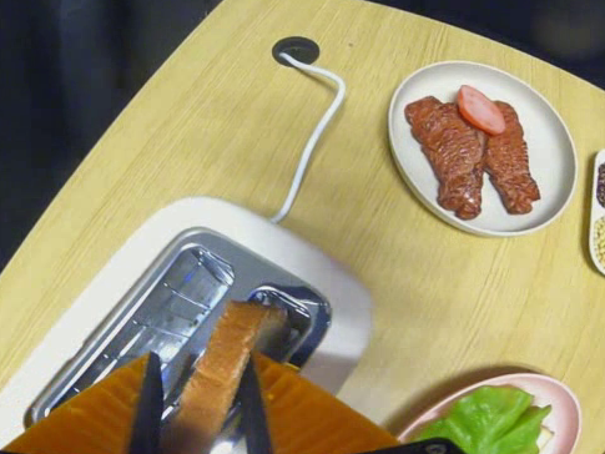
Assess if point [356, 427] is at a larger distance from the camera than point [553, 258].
no
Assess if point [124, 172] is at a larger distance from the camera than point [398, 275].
yes
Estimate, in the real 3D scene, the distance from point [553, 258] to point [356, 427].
roughly 0.342 m
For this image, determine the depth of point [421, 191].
roughly 0.361 m
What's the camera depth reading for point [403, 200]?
roughly 0.378 m
